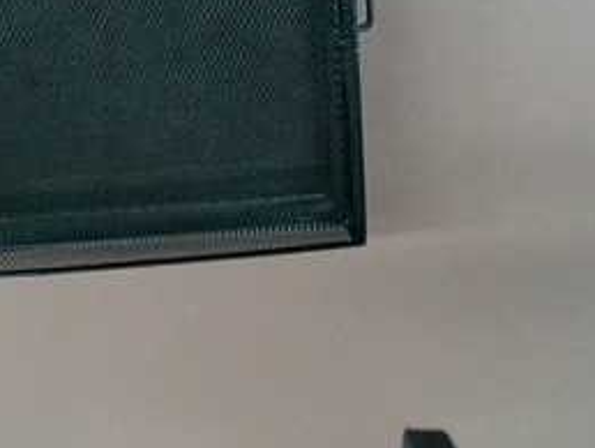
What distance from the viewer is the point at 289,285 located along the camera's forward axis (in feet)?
2.05

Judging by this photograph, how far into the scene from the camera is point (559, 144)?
61.5 centimetres

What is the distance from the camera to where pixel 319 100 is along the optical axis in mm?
509

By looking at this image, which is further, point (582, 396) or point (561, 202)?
point (582, 396)

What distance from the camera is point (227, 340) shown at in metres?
0.63

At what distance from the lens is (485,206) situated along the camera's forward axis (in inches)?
24.52

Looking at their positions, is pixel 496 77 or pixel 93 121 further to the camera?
pixel 496 77

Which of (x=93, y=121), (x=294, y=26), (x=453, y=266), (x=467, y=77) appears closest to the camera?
(x=294, y=26)

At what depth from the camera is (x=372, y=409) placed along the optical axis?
659 millimetres

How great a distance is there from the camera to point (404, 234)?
0.62 m

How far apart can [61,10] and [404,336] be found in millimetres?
333

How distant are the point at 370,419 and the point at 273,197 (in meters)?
0.20

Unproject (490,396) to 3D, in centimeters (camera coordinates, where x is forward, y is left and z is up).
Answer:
(66.5, -13.4, -12.0)

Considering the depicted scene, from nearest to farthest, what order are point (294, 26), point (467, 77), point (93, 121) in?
1. point (294, 26)
2. point (93, 121)
3. point (467, 77)

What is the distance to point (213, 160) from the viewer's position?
1.750 feet

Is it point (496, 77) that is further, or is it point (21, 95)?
point (496, 77)

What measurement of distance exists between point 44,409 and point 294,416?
17.6 cm

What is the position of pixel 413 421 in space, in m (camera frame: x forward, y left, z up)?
(0.666, -0.081, -0.138)

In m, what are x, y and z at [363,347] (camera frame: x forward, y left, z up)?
(0.644, -0.044, -0.084)

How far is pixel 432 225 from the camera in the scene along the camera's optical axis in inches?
24.52

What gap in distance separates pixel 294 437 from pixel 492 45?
0.31m

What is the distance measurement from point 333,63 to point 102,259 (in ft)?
0.53

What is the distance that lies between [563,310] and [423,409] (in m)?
0.12
